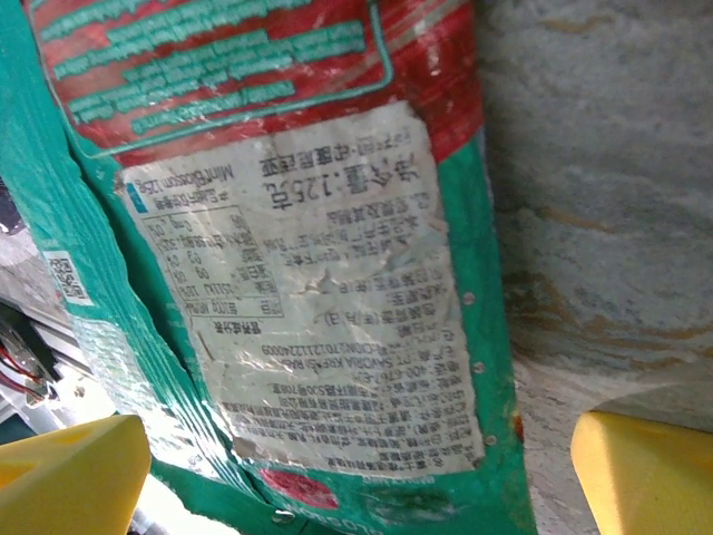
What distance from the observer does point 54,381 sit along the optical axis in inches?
14.07

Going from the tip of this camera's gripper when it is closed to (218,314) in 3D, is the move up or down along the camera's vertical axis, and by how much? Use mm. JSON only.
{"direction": "up", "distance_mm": 28}

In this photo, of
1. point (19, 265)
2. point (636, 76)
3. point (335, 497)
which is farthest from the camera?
point (19, 265)

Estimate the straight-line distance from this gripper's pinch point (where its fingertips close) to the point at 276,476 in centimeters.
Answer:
2.0

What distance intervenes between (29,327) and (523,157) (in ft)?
1.21

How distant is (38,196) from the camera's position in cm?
7.8

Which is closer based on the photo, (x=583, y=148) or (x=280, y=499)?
(x=583, y=148)

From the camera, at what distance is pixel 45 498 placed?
0.07 metres

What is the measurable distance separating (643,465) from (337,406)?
0.173 feet

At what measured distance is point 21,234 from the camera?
0.698ft

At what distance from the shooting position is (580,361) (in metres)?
0.08

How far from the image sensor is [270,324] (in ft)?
0.22

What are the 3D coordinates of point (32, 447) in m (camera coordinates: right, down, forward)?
(-0.057, 0.031, 0.075)

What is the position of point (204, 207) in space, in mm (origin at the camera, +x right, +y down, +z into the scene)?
(-22, -9, 62)

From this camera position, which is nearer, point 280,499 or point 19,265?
point 280,499

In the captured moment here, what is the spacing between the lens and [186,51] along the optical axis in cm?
5.4

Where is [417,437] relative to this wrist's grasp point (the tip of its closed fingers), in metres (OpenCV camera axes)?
(0.008, -0.008, -0.024)

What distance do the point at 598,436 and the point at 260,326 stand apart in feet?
0.23

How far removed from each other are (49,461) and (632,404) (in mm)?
102

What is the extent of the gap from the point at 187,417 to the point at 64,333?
0.809 ft

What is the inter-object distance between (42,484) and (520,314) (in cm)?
8.4

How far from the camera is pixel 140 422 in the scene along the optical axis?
0.09 meters

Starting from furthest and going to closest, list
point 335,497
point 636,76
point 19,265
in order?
point 19,265, point 335,497, point 636,76

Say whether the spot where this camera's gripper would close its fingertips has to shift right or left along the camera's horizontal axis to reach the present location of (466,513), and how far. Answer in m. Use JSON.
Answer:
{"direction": "right", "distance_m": 0.018}

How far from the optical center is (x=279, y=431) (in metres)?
0.08

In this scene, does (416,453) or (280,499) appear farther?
(280,499)

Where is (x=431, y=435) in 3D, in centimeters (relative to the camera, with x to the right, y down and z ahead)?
(1.2, 2.7, 6.9)
